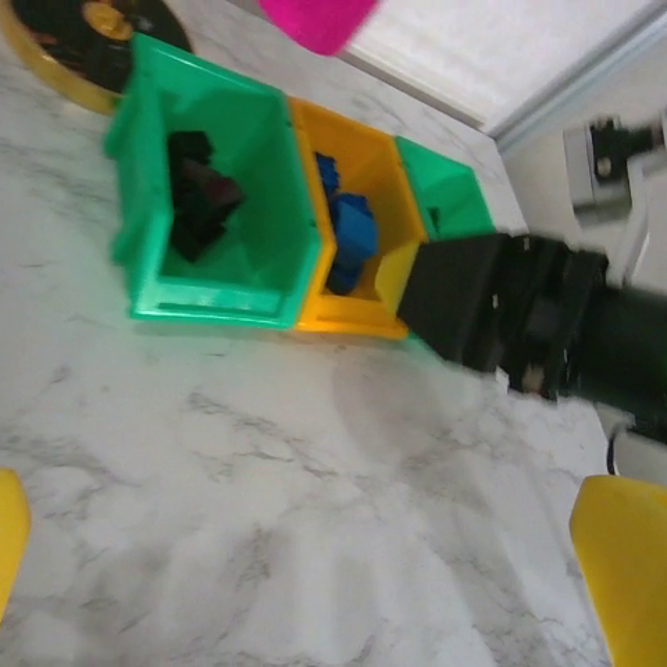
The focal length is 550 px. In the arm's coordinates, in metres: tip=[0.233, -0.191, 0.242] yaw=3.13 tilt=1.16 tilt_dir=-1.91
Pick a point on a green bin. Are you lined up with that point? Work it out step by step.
Green bin: pixel (242, 121)
Spot straight below the gripper: (12, 588)
Error right in the image ≈ 0.067 m
Error up in the image ≈ 0.329 m
Image right, in the arm's axes = (cos(yaw), sin(yaw)) = (cos(3.13), sin(3.13)) = (-1.000, 0.012)
Image up, in the arm's axes = (-sin(yaw), cos(yaw)) = (-0.012, -1.000)
Move = error right * image right + error up * image up = 0.067 * (-1.000, 0.012) + 0.329 * (-0.012, -1.000) = (-0.071, -0.328) m
Target = tip + move = (0.233, -0.191) + (-0.071, -0.328) = (0.162, -0.519) m
Length of the move = sqrt((-0.071)^2 + (-0.328)^2) = 0.336 m
Lined up (within 0.02 m)? 0.336 >= 0.02, so no
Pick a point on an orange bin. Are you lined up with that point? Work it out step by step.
Orange bin: pixel (366, 152)
Spot straight below the gripper: (12, 588)
Error right in the image ≈ 0.185 m
Error up in the image ≈ 0.363 m
Image right, in the arm's axes = (cos(yaw), sin(yaw)) = (cos(3.13), sin(3.13)) = (-1.000, 0.012)
Image up, in the arm's axes = (-sin(yaw), cos(yaw)) = (-0.012, -1.000)
Move = error right * image right + error up * image up = 0.185 * (-1.000, 0.012) + 0.363 * (-0.012, -1.000) = (-0.189, -0.361) m
Target = tip + move = (0.233, -0.191) + (-0.189, -0.361) = (0.044, -0.552) m
Length of the move = sqrt((-0.189)^2 + (-0.361)^2) = 0.407 m
Lined up (within 0.02 m)? 0.407 >= 0.02, so no
